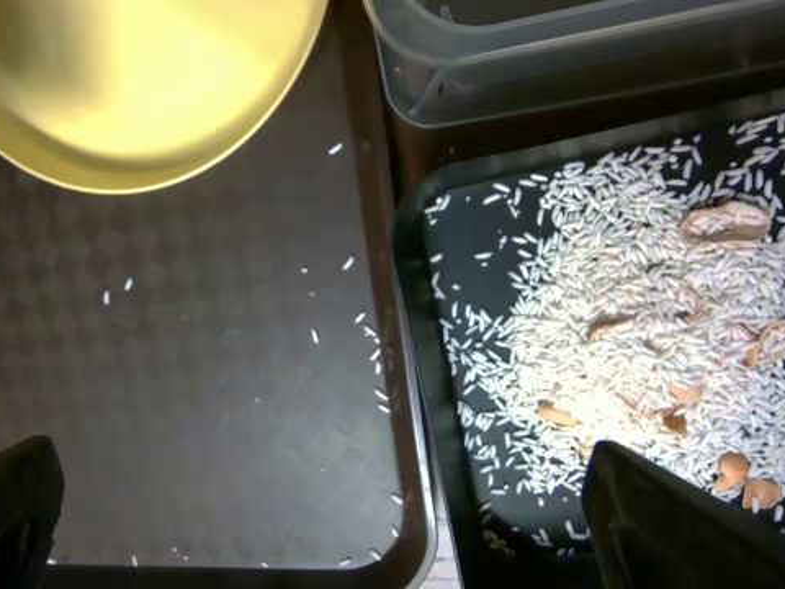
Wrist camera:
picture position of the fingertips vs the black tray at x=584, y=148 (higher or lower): lower
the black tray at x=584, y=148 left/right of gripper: right
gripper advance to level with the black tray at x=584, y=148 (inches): 5.0
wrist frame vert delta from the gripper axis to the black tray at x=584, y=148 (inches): 1.5 up
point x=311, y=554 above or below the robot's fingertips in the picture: below
